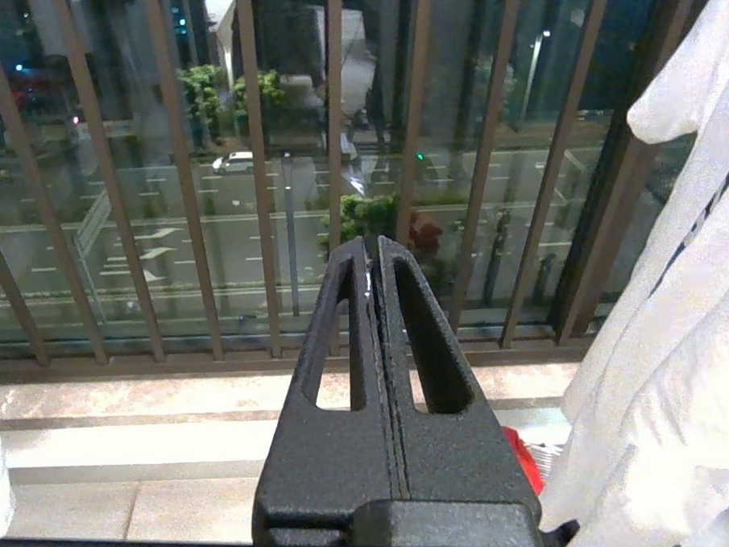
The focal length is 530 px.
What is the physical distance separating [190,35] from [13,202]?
462mm

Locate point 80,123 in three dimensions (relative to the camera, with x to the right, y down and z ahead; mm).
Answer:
(-473, -250, 834)

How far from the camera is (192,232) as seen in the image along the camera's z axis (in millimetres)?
975

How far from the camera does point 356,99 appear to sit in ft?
2.83

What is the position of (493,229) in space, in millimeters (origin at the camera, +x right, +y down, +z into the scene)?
(249, -85, 1047)

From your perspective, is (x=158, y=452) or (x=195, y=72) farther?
(x=158, y=452)

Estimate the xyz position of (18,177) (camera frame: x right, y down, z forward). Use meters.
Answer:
(-0.613, -0.170, 0.876)

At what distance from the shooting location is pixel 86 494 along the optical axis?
3.830 ft

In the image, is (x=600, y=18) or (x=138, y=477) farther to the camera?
(x=138, y=477)

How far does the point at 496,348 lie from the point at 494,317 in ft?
0.22

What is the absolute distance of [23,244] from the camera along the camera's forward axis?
95.3 centimetres

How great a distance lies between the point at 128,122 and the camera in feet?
2.77

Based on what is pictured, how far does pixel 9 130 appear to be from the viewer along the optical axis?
826mm

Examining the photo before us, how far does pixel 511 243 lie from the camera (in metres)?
1.07

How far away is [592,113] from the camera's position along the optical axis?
925mm

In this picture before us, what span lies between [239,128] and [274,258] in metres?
0.27

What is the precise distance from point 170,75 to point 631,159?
0.79 metres

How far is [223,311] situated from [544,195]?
0.68 metres

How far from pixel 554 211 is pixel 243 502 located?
0.91 metres

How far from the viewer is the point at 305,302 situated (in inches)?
43.61
